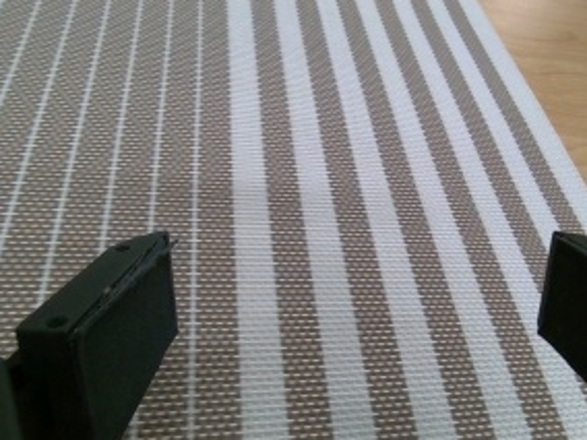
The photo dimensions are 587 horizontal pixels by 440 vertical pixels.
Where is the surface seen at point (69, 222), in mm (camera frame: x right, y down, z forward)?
(-64, 1, 132)

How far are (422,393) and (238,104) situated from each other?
121 mm

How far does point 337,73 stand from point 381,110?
2.7cm

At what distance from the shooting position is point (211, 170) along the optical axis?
0.153 metres

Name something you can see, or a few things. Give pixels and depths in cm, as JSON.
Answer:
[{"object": "brown-and-white striped woven placemat", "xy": [275, 168], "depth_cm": 15.8}]

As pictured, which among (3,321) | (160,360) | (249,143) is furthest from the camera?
(249,143)

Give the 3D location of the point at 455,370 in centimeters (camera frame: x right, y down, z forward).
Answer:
(4.7, 4.4, 12.6)

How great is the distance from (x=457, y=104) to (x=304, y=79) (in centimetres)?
7.1

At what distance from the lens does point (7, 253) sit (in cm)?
12.4

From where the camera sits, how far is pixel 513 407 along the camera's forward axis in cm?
12.2

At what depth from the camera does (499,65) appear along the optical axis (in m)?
0.229

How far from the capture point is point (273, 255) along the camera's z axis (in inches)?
5.43

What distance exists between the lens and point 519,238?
6.33 inches

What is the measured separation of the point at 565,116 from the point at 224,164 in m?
0.171

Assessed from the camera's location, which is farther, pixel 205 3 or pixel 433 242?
pixel 205 3

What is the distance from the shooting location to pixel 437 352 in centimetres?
12.8

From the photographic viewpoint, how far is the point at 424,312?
0.135m

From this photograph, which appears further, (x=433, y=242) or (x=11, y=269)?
(x=433, y=242)
